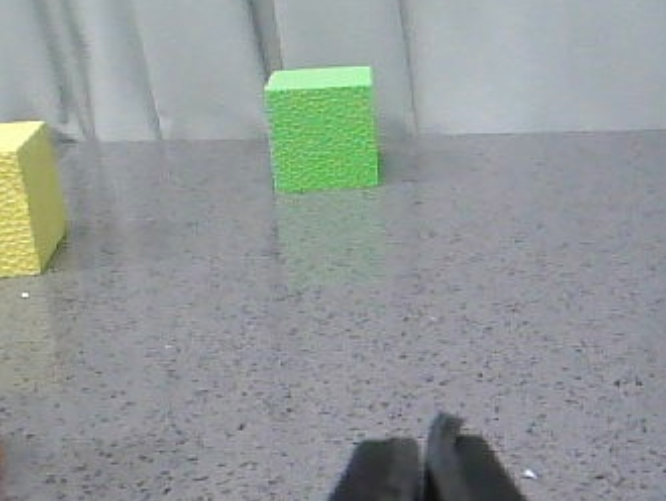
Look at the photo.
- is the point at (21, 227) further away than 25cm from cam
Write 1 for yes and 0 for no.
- 1
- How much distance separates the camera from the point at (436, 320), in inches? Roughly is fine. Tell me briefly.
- From the viewpoint of this photo, the point at (436, 320) is 16in away.
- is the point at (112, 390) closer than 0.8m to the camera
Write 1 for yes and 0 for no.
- 1
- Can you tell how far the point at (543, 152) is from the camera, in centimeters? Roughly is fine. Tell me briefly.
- The distance from the camera to the point at (543, 152) is 63cm.
